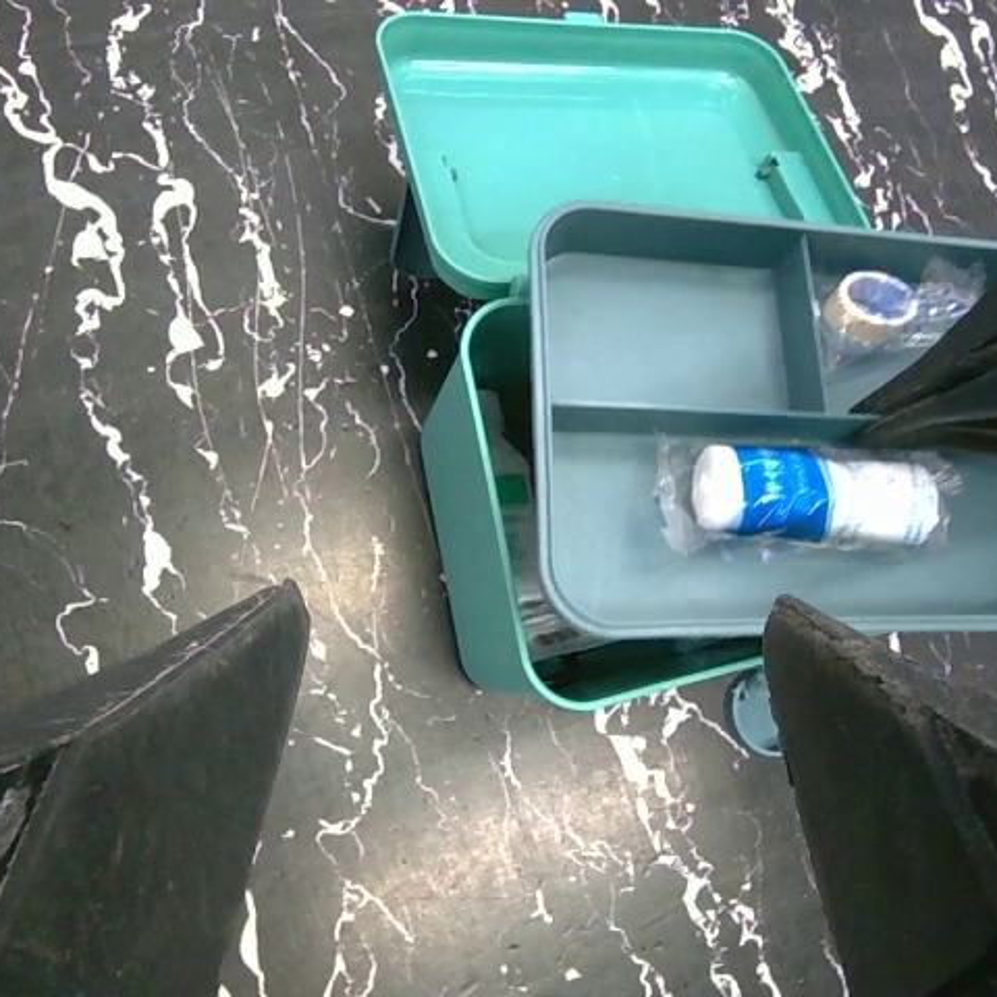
Which of the small tape roll seen at (871, 306) and the lid seen at (528, 115) is closer to the fingertips of the robot arm? Answer: the small tape roll
